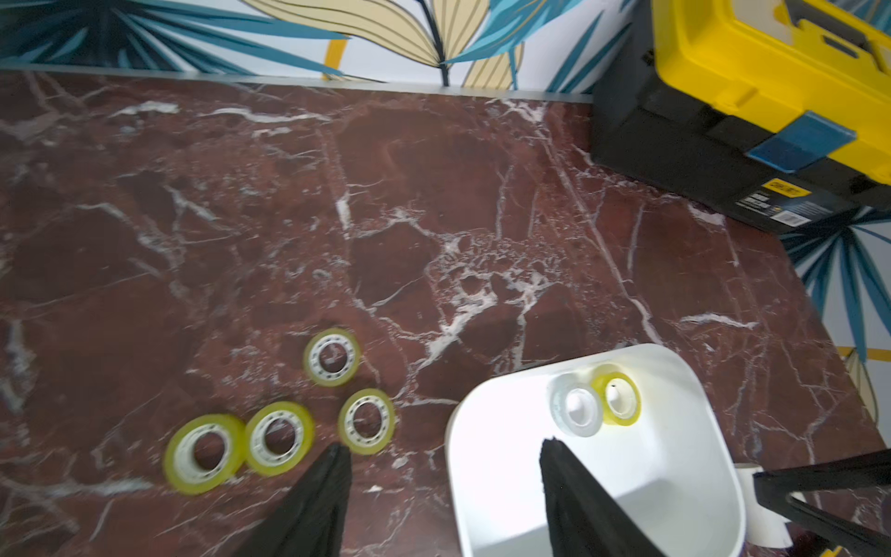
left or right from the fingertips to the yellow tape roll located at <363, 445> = left
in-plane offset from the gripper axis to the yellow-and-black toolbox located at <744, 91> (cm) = right: 29.5, up: 10.2
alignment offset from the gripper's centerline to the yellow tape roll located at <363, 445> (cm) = left: 6.5, down: 14.1
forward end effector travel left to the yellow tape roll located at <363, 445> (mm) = 106
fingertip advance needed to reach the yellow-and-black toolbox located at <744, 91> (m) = 0.287
